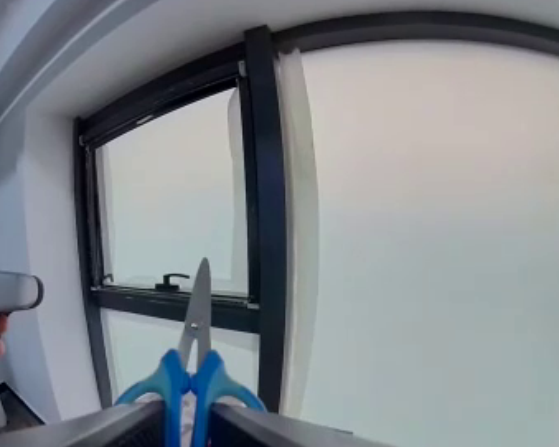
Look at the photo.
Is the camera more than 200 cm away from point x=68, y=220? True or false?
Answer:
false
Would you say point x=50, y=287 lies more than 51 cm from where the camera is? True or false?
Answer:
true
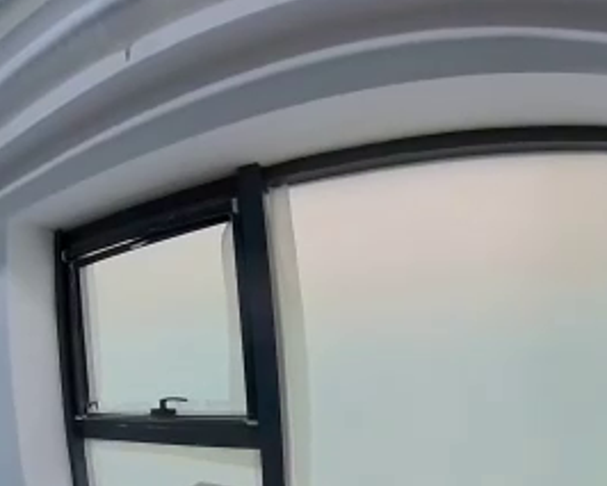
Is the camera more than 50 cm away from point x=10, y=240? True or false?
Answer:
true
Would you say point x=290, y=195 lies more than 200 cm from where the camera is? True or false?
Answer:
false
